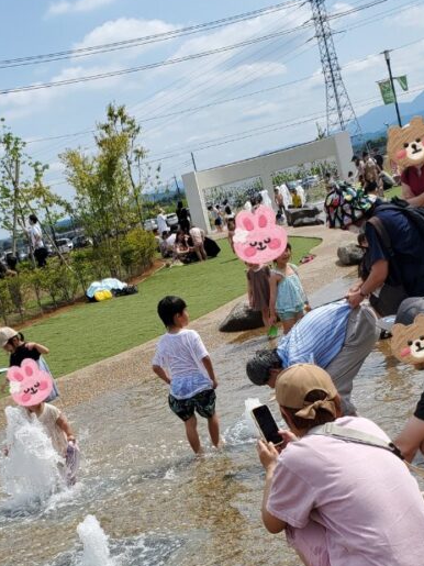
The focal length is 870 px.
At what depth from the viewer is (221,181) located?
1942 inches

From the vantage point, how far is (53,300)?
2438 centimetres

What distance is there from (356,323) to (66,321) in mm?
15772

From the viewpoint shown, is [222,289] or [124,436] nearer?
[124,436]

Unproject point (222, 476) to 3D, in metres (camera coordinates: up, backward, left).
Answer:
(-1.56, -6.90, -0.09)

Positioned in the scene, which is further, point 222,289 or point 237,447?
point 222,289

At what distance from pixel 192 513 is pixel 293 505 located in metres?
2.97

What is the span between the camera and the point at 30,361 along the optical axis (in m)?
7.32

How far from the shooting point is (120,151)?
37.0 m

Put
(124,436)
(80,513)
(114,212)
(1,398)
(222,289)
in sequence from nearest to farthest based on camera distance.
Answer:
(80,513) → (124,436) → (1,398) → (222,289) → (114,212)

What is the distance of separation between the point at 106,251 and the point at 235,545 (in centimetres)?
2206

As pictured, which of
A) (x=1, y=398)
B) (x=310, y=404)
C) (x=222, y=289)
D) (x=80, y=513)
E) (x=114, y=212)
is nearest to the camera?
(x=310, y=404)

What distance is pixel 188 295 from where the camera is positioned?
70.6 feet

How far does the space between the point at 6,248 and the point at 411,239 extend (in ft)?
246

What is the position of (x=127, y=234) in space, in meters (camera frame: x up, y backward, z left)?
(1.67, -30.51, 2.95)

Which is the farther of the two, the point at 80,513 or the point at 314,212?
the point at 314,212

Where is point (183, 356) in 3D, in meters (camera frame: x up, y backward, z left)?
(-0.62, -7.25, 0.24)

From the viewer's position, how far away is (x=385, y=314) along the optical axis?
246 inches

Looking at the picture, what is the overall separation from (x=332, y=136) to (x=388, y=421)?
1692 inches

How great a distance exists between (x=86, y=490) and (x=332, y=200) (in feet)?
10.6

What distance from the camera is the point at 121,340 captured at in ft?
54.1

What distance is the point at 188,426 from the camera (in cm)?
753

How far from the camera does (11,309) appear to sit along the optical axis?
22.5 meters
